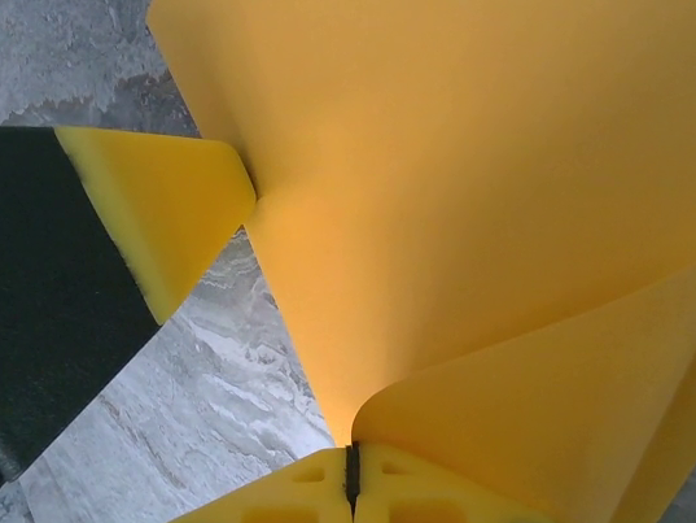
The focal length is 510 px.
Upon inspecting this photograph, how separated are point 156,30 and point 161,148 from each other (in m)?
0.052

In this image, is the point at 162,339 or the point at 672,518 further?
the point at 162,339

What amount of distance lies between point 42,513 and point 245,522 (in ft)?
1.677

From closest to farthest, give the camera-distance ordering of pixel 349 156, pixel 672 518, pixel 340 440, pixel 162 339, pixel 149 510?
1. pixel 672 518
2. pixel 349 156
3. pixel 340 440
4. pixel 162 339
5. pixel 149 510

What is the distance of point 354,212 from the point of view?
95 millimetres

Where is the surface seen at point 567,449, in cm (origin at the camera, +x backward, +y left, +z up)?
(-7.4, -3.3, -2.8)

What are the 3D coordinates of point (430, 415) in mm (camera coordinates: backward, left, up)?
(-88, -15, -27)

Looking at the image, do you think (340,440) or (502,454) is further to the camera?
(340,440)

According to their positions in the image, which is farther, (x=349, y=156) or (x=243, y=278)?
(x=243, y=278)

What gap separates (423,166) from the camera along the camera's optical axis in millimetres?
83

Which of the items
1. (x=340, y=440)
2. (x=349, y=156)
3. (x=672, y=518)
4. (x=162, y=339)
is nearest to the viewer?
(x=672, y=518)

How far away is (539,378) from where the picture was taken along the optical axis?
2.92 inches

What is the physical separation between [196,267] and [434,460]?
0.181 ft

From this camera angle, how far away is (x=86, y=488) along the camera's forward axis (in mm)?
308

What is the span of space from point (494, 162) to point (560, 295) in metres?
0.021

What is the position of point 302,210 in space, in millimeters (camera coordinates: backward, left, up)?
(-105, 9, 10)

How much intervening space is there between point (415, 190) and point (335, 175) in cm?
1.8

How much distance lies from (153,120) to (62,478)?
32.3cm

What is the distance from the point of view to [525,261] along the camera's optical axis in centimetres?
7.4

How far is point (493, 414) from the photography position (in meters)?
0.081

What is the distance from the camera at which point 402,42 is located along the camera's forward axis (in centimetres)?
8.0

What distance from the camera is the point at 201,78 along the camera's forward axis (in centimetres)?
11.8

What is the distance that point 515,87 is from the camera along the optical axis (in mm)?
70
